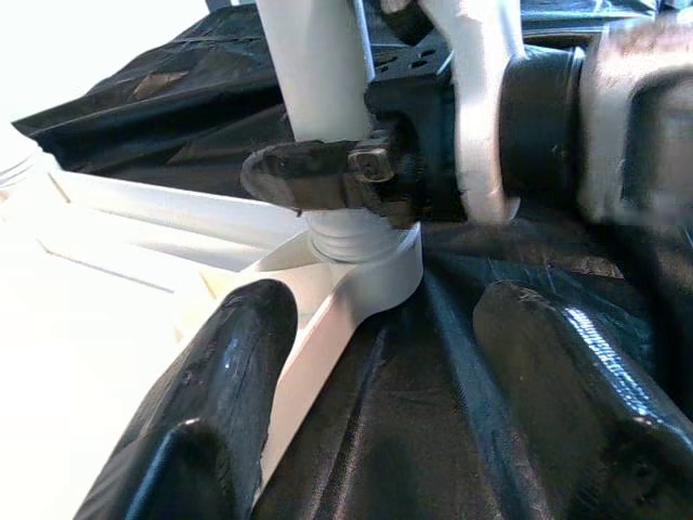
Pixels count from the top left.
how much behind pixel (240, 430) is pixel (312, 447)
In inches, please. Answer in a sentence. Seen from the camera, pixel (312, 447) lies further off than pixel (240, 430) by about 4.3 inches.
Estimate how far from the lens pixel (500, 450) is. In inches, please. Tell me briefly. The camera's distance to pixel (500, 450) comes out to 6.2 inches.
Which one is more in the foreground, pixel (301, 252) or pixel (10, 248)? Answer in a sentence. The nearer to the camera, of pixel (301, 252) and pixel (10, 248), is pixel (301, 252).
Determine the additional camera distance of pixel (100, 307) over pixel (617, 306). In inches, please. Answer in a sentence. From the camera, pixel (100, 307) is more distant than pixel (617, 306) by 2.1 inches.
